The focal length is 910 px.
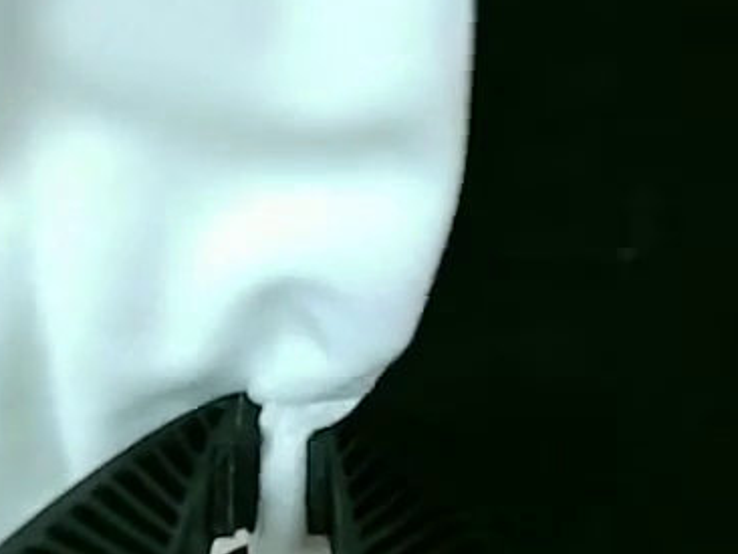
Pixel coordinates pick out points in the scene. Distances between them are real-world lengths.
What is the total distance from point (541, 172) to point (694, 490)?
7.2cm

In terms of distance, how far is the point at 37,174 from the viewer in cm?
13.9

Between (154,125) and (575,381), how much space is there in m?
0.075

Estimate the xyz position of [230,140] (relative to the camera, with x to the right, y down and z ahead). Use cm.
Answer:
(-2.1, -2.1, 13.7)

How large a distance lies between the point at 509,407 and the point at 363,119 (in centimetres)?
4.9

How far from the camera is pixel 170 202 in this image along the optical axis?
0.463ft

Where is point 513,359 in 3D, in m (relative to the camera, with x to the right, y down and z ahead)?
(0.021, 0.012, 0.136)

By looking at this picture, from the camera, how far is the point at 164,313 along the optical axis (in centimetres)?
14.9

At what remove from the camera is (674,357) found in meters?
0.138

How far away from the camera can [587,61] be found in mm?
109

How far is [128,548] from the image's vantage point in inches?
4.50

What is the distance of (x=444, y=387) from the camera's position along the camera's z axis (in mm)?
138

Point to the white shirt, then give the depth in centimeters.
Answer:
(15, 119), 13.5 centimeters

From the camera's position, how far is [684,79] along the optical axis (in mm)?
111

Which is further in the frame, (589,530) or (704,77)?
(589,530)

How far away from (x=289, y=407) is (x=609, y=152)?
0.071 meters
